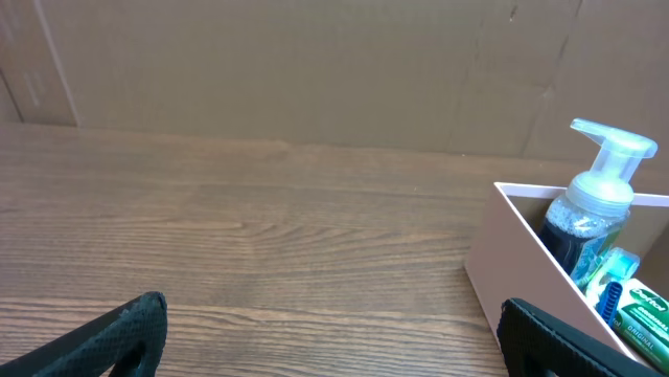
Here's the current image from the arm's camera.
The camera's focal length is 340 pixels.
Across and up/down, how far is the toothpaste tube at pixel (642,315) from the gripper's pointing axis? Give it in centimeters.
right by 25.9cm; down by 14.8cm

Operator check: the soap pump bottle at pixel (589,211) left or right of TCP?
right

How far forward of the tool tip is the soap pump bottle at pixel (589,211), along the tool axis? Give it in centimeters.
16.0cm

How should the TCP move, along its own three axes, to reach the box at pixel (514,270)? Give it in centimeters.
right by 13.7cm; down by 9.6cm; forward by 13.3cm

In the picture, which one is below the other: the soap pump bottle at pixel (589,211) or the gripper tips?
the gripper tips

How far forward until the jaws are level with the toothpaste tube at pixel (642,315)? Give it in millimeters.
138mm

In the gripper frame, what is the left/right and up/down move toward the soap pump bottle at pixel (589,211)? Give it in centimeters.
right by 20.0cm; down by 5.9cm

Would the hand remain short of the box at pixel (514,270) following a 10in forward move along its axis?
no

